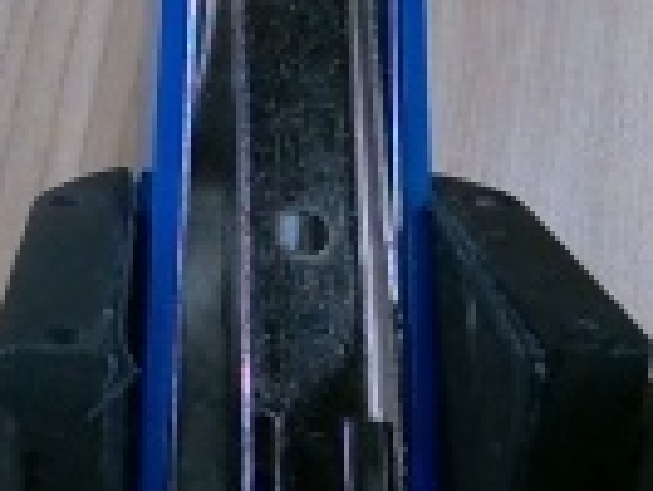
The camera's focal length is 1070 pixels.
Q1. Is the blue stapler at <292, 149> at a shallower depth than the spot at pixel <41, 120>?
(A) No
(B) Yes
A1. B

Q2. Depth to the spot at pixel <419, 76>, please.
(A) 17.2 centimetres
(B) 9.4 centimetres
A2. B

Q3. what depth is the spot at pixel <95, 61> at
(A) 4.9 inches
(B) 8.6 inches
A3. A

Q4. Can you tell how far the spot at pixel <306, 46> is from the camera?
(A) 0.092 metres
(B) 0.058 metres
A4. A

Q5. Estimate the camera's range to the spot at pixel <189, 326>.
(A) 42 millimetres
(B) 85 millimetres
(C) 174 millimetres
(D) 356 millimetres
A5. B

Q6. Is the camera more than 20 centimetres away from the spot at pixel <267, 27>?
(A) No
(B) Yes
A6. A

